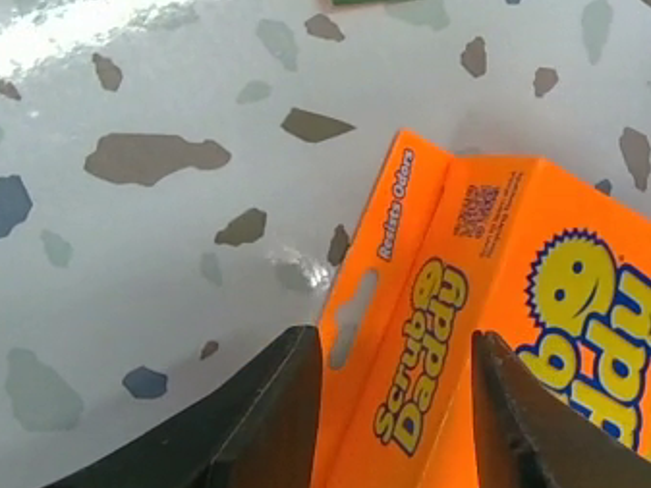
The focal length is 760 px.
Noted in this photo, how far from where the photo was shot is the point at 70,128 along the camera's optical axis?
0.171m

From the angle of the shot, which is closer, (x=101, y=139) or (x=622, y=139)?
(x=101, y=139)

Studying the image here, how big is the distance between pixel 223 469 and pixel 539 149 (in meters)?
0.156

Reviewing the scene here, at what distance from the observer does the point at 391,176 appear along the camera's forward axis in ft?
0.643

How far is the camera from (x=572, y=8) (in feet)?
0.697

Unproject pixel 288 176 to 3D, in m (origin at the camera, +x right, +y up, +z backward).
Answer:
(-0.009, 0.017, -0.188)

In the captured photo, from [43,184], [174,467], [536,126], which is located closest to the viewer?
[174,467]

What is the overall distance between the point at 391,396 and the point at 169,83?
3.54 inches

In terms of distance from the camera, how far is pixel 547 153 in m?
0.213

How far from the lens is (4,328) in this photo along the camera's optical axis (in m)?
0.170

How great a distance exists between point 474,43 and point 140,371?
0.393 ft

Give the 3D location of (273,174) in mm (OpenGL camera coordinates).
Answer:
(-12, 17, -186)

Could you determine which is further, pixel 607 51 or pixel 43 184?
pixel 607 51

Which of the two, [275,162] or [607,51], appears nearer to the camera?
[275,162]

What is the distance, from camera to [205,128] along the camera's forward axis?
180mm

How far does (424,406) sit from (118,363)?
6.9 centimetres

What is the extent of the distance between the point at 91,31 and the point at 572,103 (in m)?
0.131

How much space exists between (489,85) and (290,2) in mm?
59

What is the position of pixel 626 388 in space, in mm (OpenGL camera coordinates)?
(74, -36, -178)

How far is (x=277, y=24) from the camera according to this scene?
0.184 metres

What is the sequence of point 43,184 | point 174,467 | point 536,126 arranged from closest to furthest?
point 174,467 < point 43,184 < point 536,126

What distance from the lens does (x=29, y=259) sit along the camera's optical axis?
0.559 feet

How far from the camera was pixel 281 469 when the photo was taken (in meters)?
0.106
